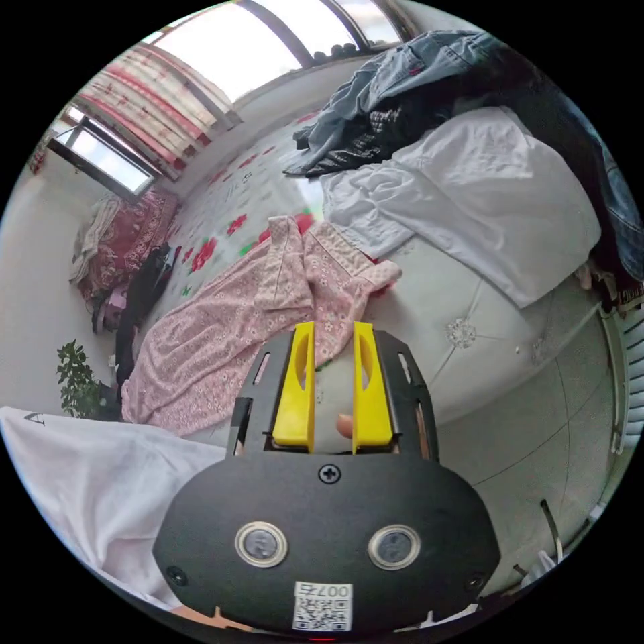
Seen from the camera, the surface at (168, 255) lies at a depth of 738 millimeters.
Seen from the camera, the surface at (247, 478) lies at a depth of 42 millimeters.
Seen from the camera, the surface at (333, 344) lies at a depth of 267 millimeters.
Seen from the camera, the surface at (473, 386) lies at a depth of 175 millimeters.
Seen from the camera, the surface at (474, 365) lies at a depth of 181 millimeters.
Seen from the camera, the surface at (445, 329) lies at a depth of 210 millimeters.
